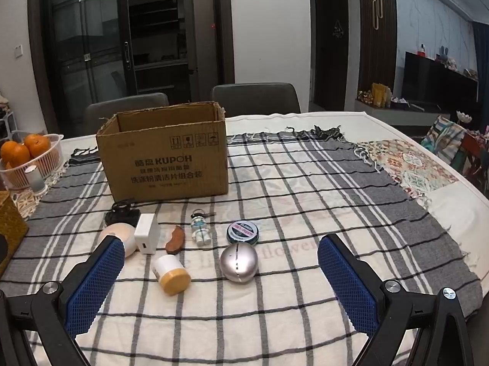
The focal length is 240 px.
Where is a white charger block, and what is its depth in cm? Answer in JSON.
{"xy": [146, 235], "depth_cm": 32.1}
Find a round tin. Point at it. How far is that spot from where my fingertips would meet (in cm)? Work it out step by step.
Where the fingertips would meet: pixel (222, 234), depth ≈ 12.9 cm
Round tin: pixel (242, 233), depth ≈ 34.9 cm
Forward = object depth − fingertip depth = 34.9 − 12.9 = 22.0 cm
Right of the fingertips ≈ 3.3 cm
Down from the fingertips ≈ 6.1 cm
Straight-line distance = √(forward² + right² + down²) = √(22.0² + 3.3² + 6.1²) = 23.1 cm
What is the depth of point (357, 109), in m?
2.55
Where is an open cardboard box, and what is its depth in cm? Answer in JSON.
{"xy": [168, 160], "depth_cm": 40.8}
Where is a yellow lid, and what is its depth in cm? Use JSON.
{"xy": [170, 274], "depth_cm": 26.6}
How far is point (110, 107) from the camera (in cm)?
85.1
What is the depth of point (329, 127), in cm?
76.2
